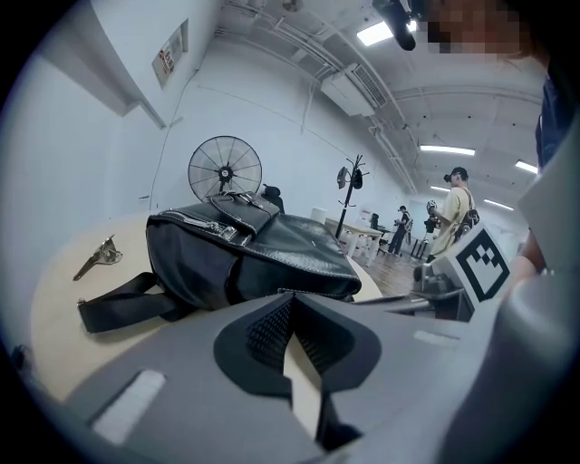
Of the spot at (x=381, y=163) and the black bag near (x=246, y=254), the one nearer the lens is the black bag near (x=246, y=254).
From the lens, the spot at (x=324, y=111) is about 2.00 m away.
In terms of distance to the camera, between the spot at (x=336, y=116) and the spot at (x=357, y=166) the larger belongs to the spot at (x=336, y=116).
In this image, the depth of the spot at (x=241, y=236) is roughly 0.15 m.
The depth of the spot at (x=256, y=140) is 1.61 m.
